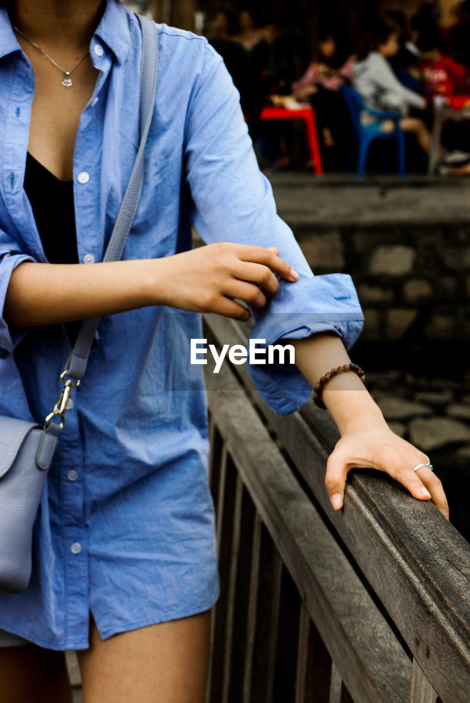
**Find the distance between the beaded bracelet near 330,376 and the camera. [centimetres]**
About 131.1cm from the camera.

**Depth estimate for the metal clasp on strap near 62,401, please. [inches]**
52.6in.

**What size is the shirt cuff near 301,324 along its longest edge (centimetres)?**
Best guess, 16.3cm.

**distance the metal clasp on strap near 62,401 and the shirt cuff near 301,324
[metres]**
Best guess: 0.281m.

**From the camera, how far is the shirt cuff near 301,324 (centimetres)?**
Close to 131.4cm.

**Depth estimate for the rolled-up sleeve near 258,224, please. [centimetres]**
Its depth is about 138.0cm.

